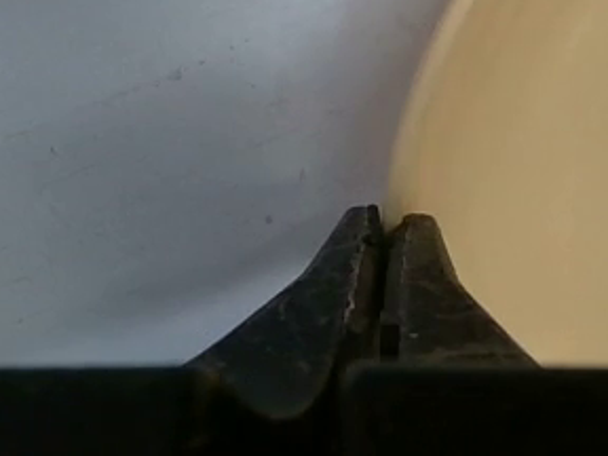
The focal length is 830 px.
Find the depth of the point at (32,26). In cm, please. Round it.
14
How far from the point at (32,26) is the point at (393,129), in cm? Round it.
7
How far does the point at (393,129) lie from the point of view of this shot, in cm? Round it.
16
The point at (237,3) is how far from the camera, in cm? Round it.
14
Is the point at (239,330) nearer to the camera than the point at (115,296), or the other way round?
point at (239,330)
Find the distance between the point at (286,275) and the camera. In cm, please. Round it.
17
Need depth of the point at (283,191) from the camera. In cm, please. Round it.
16
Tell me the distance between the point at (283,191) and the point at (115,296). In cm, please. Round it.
4
